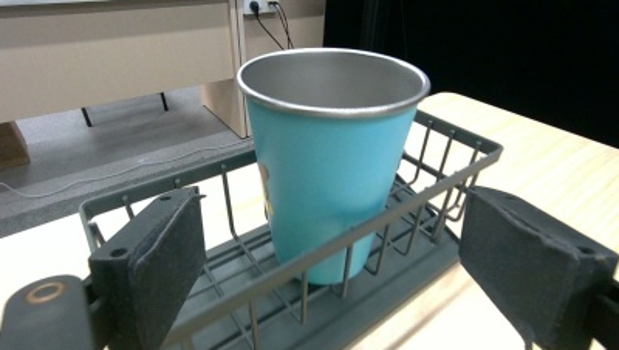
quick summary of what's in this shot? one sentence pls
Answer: A light blue cup with a silver rim stands in a dark wire basket on a light wood-look table, with black gripper fingers on either side.
Between the spot at (283, 288) and the spot at (608, 87), how much farther out is the latter? Tell me briefly.
Answer: Roughly 57.9 cm farther from the camera.
I want to know how far the spot at (293, 253) is from the camera. Tell me briefly.
Answer: That's 18.2 cm.
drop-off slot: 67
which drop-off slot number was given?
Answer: The drop-off slot is 67.
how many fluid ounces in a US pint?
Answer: 16 fluid ounces
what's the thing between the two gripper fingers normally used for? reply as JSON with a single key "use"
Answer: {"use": "holding drinks"}
How far back from the lens is the blue cup at (330, 160)? Tell me briefly.
Answer: 13.7 cm or so.
